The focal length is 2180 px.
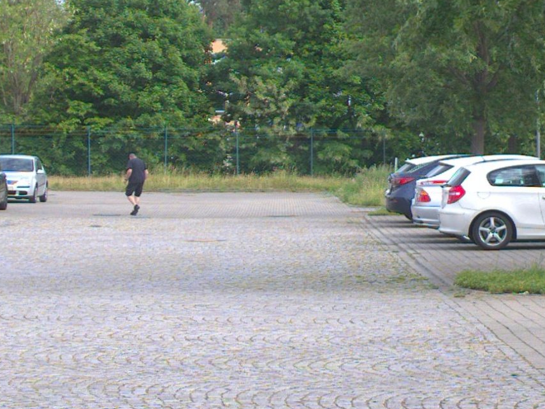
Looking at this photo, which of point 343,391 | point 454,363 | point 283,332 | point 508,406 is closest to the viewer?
point 508,406

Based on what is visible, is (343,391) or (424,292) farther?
(424,292)

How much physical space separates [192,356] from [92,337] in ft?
6.31

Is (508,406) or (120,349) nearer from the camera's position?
(508,406)

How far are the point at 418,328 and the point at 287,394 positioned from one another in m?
5.16

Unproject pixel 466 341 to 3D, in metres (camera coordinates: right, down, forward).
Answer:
(1.54, 1.08, 17.36)

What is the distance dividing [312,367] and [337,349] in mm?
1377

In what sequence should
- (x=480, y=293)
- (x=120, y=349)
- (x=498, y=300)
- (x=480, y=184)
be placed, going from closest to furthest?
(x=120, y=349) < (x=498, y=300) < (x=480, y=293) < (x=480, y=184)

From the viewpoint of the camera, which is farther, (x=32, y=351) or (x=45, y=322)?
(x=45, y=322)

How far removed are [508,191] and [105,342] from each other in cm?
1767

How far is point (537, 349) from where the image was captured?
1677cm

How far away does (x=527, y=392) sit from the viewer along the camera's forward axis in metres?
13.7

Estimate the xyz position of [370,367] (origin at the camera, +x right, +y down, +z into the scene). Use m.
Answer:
(0.69, 1.15, 15.45)

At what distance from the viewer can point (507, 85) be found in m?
53.2

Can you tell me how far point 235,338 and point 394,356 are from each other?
6.36ft

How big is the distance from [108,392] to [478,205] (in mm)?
20952

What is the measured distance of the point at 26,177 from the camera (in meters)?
67.4

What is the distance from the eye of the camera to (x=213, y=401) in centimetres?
1334

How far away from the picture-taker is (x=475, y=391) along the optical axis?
539 inches

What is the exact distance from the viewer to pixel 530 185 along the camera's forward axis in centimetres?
3415

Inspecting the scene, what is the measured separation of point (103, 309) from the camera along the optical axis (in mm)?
21093

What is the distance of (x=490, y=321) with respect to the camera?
63.2 feet

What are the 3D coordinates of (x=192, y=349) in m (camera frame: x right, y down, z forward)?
(-0.61, 1.11, 16.80)
